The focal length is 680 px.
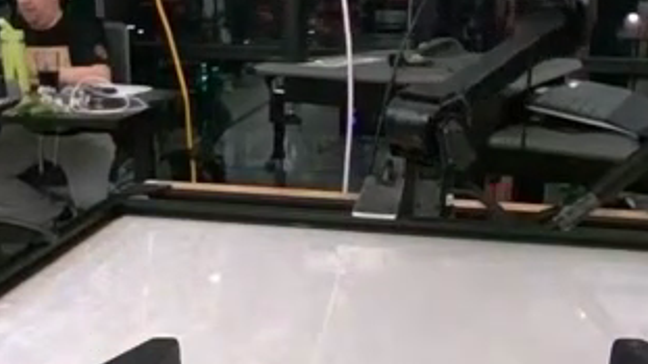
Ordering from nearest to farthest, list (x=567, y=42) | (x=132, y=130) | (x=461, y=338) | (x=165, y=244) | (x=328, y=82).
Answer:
1. (x=461, y=338)
2. (x=165, y=244)
3. (x=567, y=42)
4. (x=328, y=82)
5. (x=132, y=130)

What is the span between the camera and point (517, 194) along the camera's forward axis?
1.038 metres

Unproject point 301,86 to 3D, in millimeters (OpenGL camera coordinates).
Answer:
(-40, 163, -1193)

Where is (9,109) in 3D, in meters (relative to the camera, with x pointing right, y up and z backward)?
(-0.999, 0.228, -2.171)

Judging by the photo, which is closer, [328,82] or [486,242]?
[486,242]

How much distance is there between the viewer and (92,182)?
306.5cm

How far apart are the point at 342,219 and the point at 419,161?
10.8cm

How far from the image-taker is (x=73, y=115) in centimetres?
214.7

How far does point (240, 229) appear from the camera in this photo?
0.746 metres

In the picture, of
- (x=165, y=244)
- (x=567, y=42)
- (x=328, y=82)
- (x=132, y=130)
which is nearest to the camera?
(x=165, y=244)

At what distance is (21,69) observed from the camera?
98.72 inches

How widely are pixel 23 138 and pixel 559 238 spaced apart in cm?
278.4

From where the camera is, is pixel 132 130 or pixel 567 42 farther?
pixel 132 130

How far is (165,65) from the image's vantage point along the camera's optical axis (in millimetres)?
3568

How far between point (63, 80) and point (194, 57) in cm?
92.4

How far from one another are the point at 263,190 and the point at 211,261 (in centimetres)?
23.6

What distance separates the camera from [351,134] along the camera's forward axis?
1.084 m

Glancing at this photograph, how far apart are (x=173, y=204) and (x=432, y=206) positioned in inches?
12.16

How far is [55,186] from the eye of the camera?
3.082m

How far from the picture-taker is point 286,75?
1.201 meters

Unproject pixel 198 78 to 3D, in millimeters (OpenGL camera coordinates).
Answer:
(-652, 536, -3592)

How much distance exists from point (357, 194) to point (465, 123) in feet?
0.645
